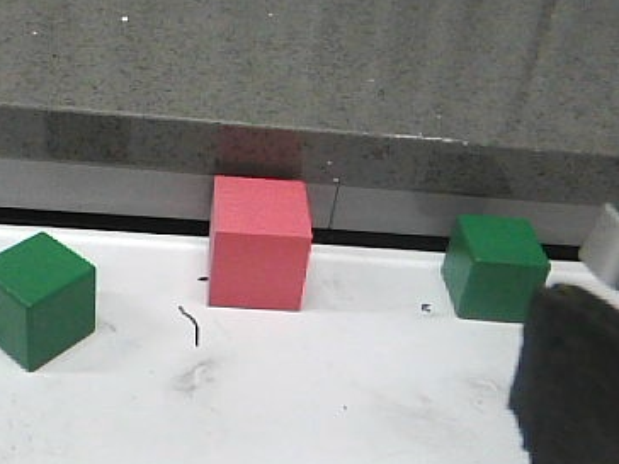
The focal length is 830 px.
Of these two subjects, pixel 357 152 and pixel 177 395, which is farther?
pixel 357 152

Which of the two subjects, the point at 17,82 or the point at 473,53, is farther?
the point at 473,53

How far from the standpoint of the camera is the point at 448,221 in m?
0.60

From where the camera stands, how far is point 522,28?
0.74 meters

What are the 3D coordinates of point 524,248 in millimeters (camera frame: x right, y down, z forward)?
(135, 10, 548)

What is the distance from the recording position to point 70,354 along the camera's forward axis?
0.48 m

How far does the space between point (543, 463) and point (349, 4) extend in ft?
2.20

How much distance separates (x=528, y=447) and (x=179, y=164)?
0.46 metres

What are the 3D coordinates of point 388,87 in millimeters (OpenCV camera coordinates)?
(58, -105, 606)

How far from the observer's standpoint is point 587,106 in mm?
627

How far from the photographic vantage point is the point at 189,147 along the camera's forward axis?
0.54 meters

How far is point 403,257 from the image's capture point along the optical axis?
60.3cm

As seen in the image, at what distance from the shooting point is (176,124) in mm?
529

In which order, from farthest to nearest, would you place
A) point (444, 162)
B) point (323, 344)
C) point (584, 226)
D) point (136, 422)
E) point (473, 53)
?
1. point (473, 53)
2. point (584, 226)
3. point (444, 162)
4. point (323, 344)
5. point (136, 422)

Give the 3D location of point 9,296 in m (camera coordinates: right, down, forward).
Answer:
(-0.161, 0.035, 0.445)

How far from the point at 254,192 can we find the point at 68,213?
140 millimetres

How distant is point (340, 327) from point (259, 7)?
304 mm

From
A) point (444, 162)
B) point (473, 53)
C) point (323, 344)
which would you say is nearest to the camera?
point (323, 344)

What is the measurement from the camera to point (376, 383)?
50.5cm

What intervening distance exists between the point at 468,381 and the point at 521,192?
0.467 ft

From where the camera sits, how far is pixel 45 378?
0.47 meters

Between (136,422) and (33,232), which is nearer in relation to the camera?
(136,422)

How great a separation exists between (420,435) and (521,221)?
16.9cm
